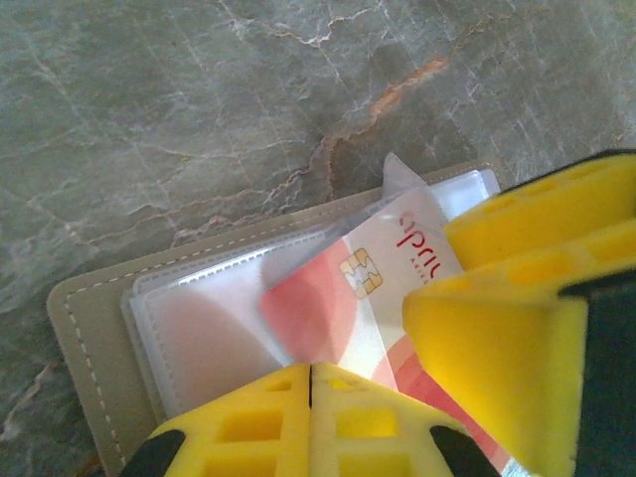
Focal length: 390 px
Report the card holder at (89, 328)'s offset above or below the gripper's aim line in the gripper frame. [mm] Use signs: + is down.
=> -20
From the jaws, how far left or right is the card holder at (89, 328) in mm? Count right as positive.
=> -48
